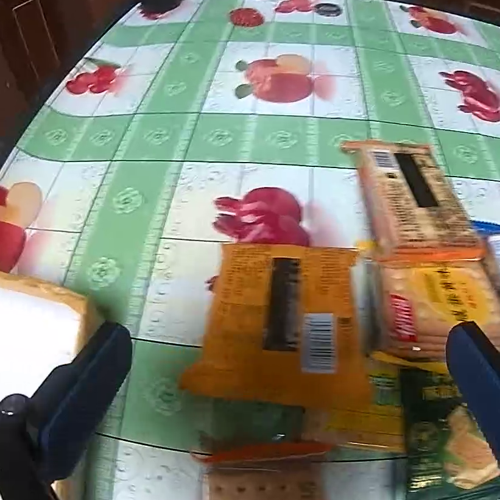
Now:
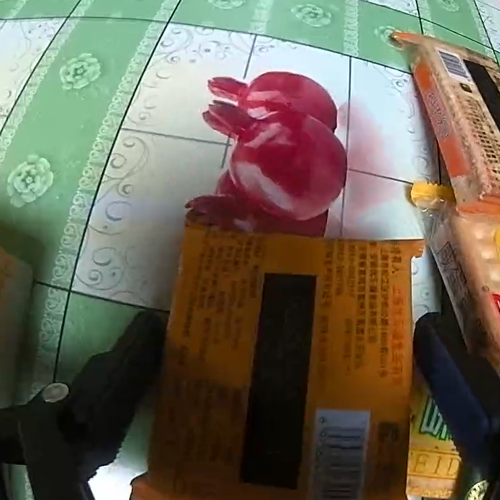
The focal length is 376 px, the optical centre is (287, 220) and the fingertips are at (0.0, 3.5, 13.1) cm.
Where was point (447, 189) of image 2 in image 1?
[384, 248]
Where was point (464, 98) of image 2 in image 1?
[388, 183]
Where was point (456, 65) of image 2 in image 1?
[386, 159]
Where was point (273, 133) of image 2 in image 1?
[259, 230]
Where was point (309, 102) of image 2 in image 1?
[283, 205]
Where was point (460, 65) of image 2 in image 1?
[389, 158]
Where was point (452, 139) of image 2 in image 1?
[377, 214]
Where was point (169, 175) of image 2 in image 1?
[194, 265]
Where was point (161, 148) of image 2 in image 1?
[188, 248]
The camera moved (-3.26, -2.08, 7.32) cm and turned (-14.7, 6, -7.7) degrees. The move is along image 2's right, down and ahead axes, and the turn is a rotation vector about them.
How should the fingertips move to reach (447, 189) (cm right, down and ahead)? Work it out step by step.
In image 1: (384, 248)
Lens distortion: too large to triangulate
Estimated depth: about 14.9 cm
Right of the camera: about 6.8 cm
Down from the camera: about -1.3 cm
From the fingertips = (right, down, depth) - fingertips = (6.8, -1.3, 14.9) - (0.0, 3.5, 13.1) = (6.8, -4.8, 1.8) cm
Between the fingers? no
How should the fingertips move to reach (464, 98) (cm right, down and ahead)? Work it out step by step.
In image 1: (388, 183)
Lens distortion: too large to triangulate
Estimated depth: about 14.4 cm
Right of the camera: about 7.7 cm
Down from the camera: about -5.3 cm
From the fingertips = (right, down, depth) - fingertips = (7.7, -5.3, 14.4) - (0.0, 3.5, 13.1) = (7.7, -8.8, 1.3) cm
Between the fingers? no
